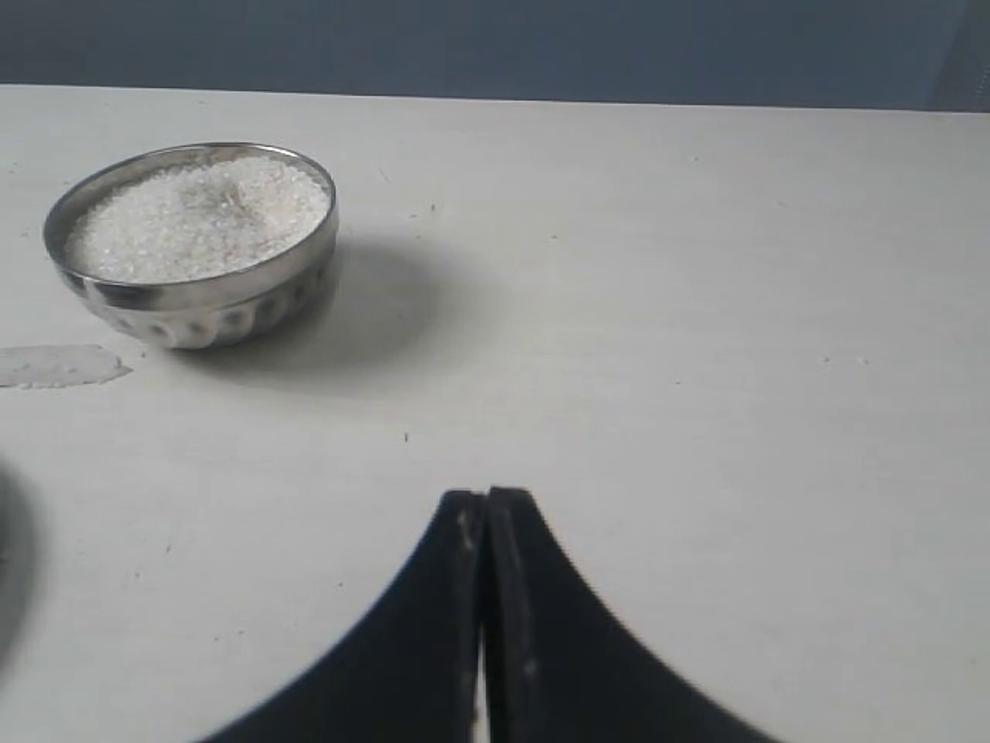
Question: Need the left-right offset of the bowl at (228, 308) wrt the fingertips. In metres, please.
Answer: 0.119 m left

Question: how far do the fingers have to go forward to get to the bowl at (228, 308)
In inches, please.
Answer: 9.3 in

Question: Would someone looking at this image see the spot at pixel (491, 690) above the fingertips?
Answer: no

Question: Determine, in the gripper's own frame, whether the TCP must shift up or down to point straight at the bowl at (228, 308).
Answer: down

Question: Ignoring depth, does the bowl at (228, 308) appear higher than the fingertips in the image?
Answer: yes

